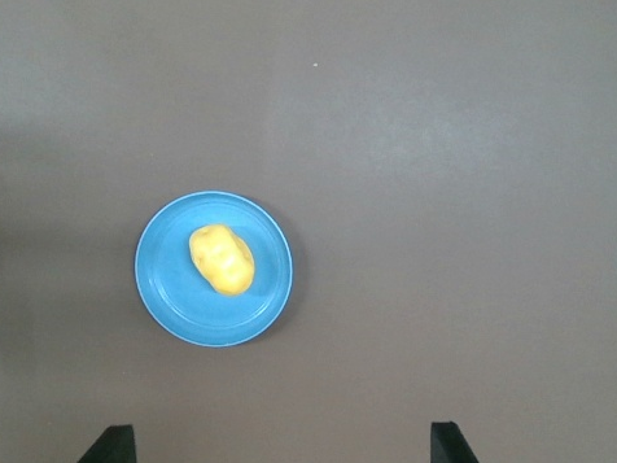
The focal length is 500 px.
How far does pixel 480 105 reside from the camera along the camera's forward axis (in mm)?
620

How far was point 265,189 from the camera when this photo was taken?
63.8cm

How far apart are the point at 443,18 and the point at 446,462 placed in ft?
1.943

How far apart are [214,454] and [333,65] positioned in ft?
1.762

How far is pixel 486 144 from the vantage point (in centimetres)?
62.5

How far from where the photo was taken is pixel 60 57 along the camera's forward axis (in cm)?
62.6

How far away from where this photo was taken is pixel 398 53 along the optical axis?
0.616 meters

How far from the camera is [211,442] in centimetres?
67.7

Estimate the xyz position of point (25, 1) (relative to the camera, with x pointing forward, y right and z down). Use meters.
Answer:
(0.620, -0.344, -0.278)

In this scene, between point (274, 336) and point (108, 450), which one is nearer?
point (108, 450)

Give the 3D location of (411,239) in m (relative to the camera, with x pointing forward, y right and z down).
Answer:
(0.640, 0.132, 0.010)

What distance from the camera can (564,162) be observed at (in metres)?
0.624

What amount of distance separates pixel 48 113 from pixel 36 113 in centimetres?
1.5

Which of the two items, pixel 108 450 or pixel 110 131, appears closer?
pixel 108 450

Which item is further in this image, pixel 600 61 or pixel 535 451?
pixel 535 451

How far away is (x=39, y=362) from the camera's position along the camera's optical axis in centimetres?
67.1

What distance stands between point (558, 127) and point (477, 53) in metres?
0.136

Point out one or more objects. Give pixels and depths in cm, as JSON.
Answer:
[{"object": "potato", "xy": [221, 258], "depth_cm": 59.8}]
